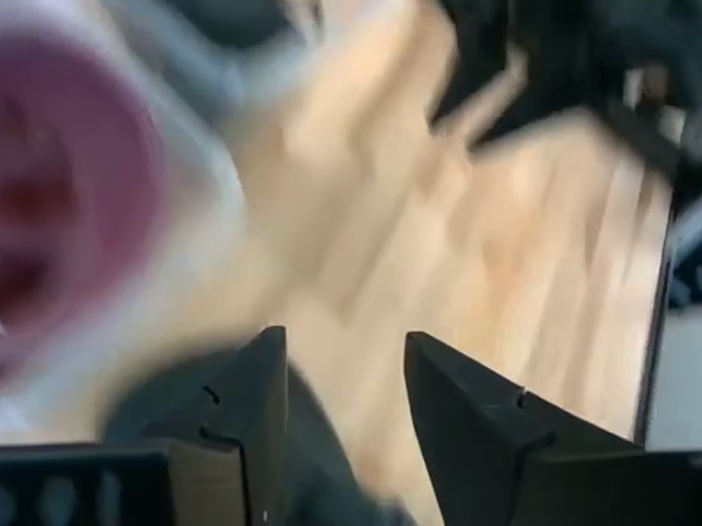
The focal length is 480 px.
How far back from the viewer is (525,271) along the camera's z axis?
0.60 m

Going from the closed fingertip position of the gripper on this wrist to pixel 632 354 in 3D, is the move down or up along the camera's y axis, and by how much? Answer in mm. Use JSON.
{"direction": "down", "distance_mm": 98}

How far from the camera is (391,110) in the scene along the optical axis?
1.945 ft

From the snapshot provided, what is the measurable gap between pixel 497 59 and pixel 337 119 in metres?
0.24

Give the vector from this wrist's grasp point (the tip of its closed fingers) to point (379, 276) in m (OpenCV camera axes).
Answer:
(0.027, -0.006, 0.372)

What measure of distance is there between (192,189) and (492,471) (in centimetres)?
22.7

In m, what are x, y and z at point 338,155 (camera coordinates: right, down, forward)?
(-0.015, -0.117, 0.519)

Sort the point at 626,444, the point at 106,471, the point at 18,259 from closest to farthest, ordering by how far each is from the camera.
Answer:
1. the point at 106,471
2. the point at 626,444
3. the point at 18,259

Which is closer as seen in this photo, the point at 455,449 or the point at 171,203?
the point at 455,449

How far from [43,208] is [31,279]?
5.0 centimetres

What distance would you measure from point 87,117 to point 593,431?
0.963ft

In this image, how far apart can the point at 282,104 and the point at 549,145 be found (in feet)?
1.43

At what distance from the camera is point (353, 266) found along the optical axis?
1.546 feet

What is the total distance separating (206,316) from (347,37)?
0.42 metres

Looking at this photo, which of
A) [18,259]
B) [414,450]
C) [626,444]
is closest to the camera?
[626,444]

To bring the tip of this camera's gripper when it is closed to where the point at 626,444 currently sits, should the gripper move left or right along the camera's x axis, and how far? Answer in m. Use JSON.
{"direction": "right", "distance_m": 0.036}

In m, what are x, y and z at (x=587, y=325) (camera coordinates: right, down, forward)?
(0.293, 0.078, 0.616)

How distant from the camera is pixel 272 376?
81 millimetres

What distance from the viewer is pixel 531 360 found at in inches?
21.45

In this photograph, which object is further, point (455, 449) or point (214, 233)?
point (214, 233)

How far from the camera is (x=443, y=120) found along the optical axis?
36.5 centimetres

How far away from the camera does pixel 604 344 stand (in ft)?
2.03

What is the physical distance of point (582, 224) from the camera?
700 mm

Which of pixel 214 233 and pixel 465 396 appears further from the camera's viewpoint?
pixel 214 233

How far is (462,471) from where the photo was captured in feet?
0.26

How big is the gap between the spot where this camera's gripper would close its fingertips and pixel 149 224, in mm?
175

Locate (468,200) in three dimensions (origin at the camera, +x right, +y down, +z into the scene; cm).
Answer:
(14.3, -7.7, 59.8)
